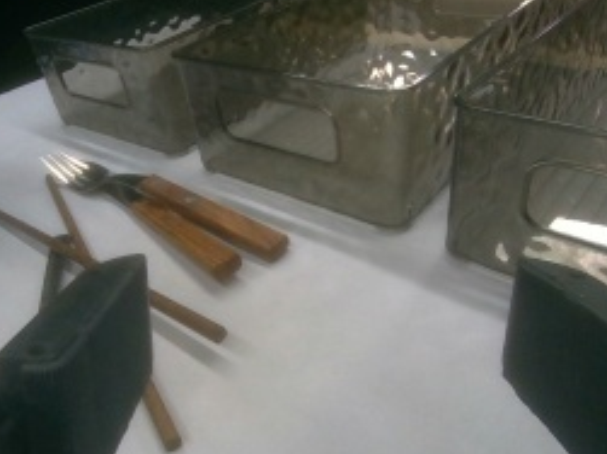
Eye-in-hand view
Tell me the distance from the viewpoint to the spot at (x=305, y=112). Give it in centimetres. I'd say 27.7 cm.
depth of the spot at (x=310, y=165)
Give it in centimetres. The depth is 28.2 cm.
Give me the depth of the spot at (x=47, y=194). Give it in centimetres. It's about 34.6 cm away.
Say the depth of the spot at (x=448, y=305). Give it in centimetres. 23.0 cm or so.
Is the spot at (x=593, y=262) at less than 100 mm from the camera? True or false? False
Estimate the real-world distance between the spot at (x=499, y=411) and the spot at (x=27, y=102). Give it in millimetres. Close to 487 mm.
